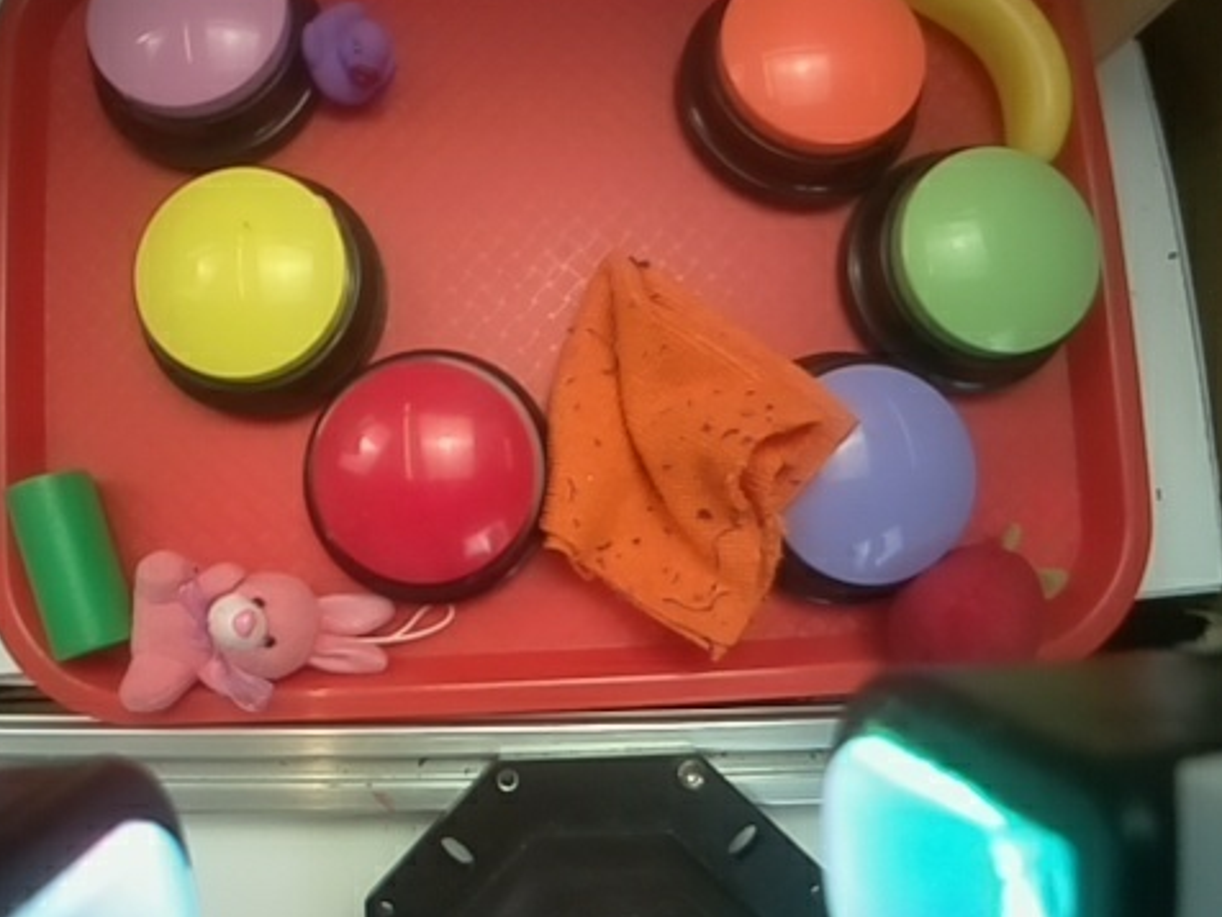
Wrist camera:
1. Is the breadth of the red button at pixel 424,471 smaller than 32 millimeters?
no
2. what is distance of the red tray to the camera
I need it in millimetres. Leave out the unit.
308
3. How wide is the tiny purple duck toy from the gripper's point of view in millimetres? Leave out the unit.
29
4. The yellow button at pixel 247,276 is how far from the tiny purple duck toy at pixel 347,55 in millimetres? Leave out the unit.
85
